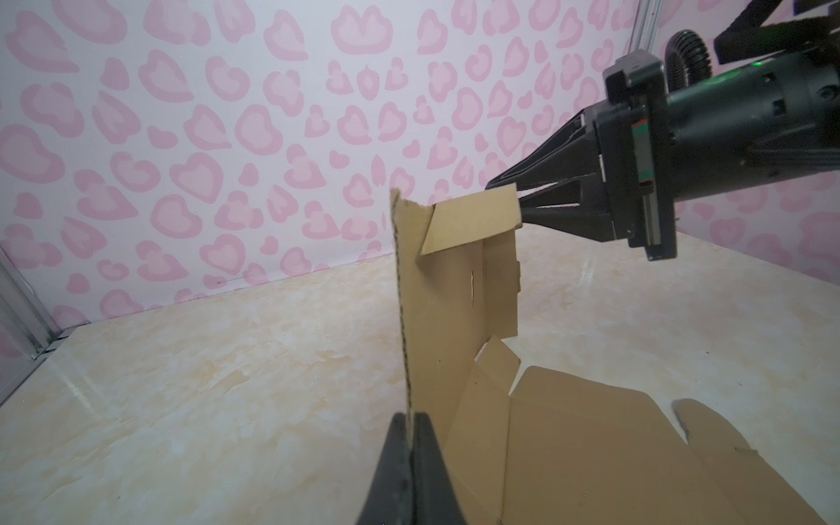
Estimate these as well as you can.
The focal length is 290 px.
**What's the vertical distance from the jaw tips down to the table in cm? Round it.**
19

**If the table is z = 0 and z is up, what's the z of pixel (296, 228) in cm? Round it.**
8

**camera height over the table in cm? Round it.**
28

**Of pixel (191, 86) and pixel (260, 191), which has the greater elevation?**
pixel (191, 86)

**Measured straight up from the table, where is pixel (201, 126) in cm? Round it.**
26

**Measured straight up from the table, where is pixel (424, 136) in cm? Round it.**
20

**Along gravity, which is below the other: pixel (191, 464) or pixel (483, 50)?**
pixel (191, 464)

